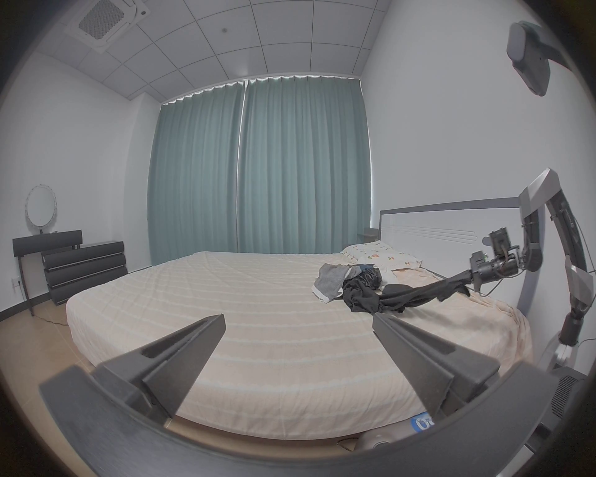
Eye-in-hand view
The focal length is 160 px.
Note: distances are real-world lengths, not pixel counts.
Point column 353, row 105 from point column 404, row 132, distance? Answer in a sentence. The direct distance between point column 353, row 105 and point column 404, row 132 works out to 1191 mm.
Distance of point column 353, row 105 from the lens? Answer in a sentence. From where the picture was taken, point column 353, row 105 is about 1770 mm away.
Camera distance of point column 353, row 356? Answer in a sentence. From the viewpoint of this photo, point column 353, row 356 is 343 mm away.
